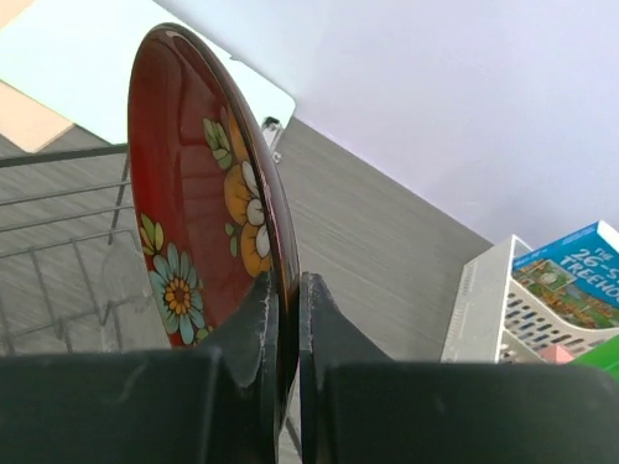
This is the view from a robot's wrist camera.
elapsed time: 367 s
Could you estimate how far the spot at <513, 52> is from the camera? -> 55.5 centimeters
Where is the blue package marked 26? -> It is in the white basket on the right.
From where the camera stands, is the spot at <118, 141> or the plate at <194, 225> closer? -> the plate at <194, 225>
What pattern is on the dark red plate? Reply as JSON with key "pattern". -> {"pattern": "flowers and leaves"}
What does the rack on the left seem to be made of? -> Metal wire or rods
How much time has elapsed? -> The elapsed time is 367 s.
